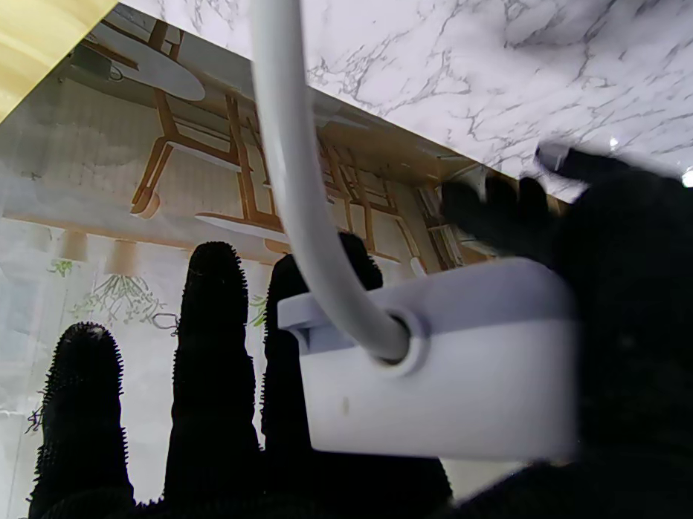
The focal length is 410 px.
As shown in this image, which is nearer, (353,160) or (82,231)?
(82,231)

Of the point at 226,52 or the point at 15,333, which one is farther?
the point at 226,52

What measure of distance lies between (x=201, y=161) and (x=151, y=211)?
0.447 feet

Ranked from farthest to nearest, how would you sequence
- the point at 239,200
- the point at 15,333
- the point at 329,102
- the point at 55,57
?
the point at 329,102 > the point at 239,200 > the point at 15,333 > the point at 55,57

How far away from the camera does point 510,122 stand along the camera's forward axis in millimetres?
545

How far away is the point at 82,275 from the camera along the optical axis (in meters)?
0.463

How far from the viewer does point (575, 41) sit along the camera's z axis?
16.18 inches

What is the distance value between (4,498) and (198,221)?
386 millimetres

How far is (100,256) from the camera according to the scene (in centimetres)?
48.2

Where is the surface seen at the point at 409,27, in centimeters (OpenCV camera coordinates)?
(5.8, -21.7, 39.0)

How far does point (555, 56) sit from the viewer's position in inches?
17.03

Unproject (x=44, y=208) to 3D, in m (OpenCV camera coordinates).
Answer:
(-0.371, -0.064, 0.463)

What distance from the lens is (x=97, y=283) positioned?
0.469 metres

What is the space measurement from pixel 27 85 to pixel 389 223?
29.47 inches

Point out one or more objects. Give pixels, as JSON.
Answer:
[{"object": "strip", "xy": [443, 370]}]

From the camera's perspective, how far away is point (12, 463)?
0.366 meters

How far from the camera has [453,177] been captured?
120.7 centimetres

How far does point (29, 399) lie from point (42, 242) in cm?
18.1
